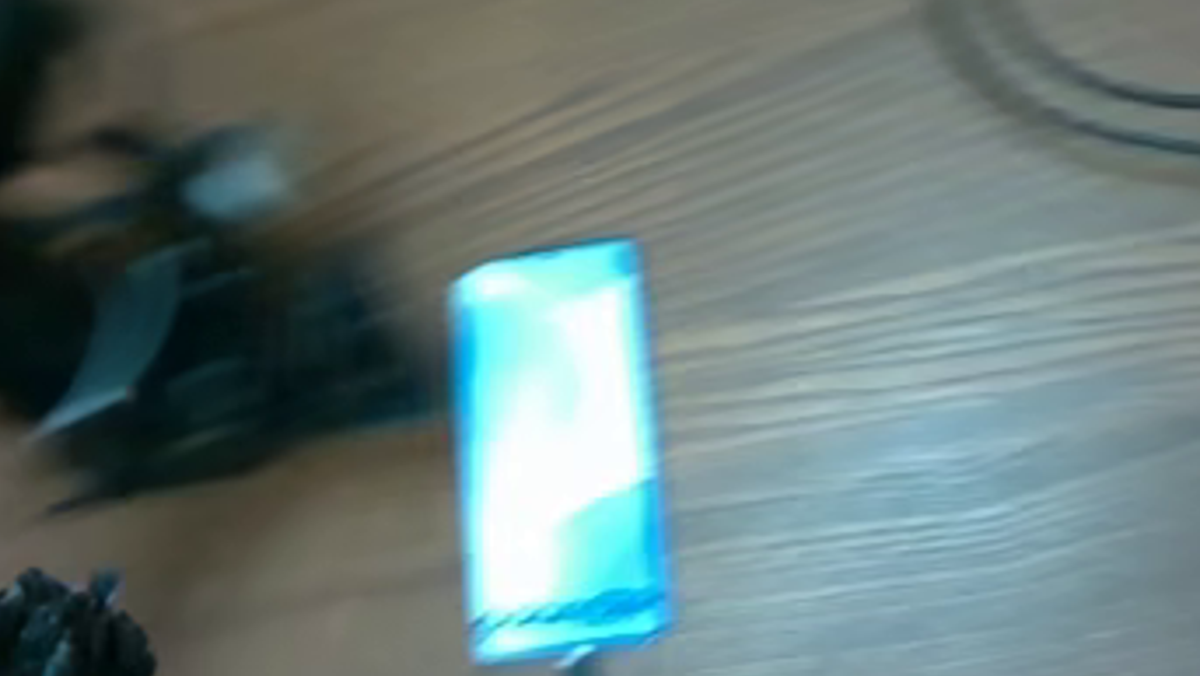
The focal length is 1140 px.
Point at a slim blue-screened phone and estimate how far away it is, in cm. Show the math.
Location: (565, 562)
Edges: (541, 250), (571, 651)
Span in the image = sqrt((571 - 541)^2 + (651 - 250)^2) = 402 px
Actual span: about 16.2 cm
Distance from the camera = focal length * actual span / span in the image = 1140 * 16.2 / 402 = 45.9 cm
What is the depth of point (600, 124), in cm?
50.3
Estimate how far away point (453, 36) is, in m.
0.536
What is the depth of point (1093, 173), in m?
0.448
